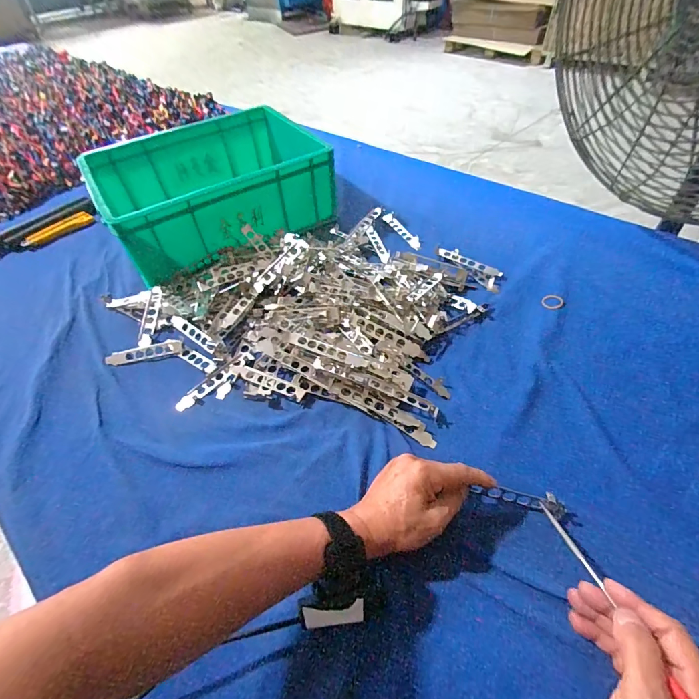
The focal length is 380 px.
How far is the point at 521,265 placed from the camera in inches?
26.84

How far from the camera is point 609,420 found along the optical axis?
459 millimetres

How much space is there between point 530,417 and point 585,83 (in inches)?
22.47

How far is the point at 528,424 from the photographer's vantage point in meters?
0.468

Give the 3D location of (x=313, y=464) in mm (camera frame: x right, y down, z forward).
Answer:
(-43, 136, 454)

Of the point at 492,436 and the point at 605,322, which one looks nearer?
the point at 492,436

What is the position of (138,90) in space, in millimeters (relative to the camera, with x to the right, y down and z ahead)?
(-757, -930, 1375)

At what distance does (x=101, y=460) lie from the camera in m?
0.477

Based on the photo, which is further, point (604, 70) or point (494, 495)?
point (604, 70)

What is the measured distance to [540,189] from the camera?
2.258 meters

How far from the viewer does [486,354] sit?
21.41 inches

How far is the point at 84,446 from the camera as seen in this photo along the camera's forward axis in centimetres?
49.1

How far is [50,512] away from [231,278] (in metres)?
0.390

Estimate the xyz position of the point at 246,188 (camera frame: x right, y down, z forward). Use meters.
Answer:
(-0.178, -0.278, 0.662)

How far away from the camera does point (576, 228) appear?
2.500ft

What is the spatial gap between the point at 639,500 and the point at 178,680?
472 mm

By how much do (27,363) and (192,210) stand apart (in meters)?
0.353

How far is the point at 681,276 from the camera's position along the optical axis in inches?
24.44

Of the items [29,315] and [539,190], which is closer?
[29,315]

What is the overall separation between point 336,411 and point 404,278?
25.1 centimetres

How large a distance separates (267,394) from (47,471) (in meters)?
0.284

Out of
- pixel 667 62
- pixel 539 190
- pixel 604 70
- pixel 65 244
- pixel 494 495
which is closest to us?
pixel 494 495

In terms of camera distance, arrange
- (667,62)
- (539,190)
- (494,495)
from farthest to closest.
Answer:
(539,190), (667,62), (494,495)
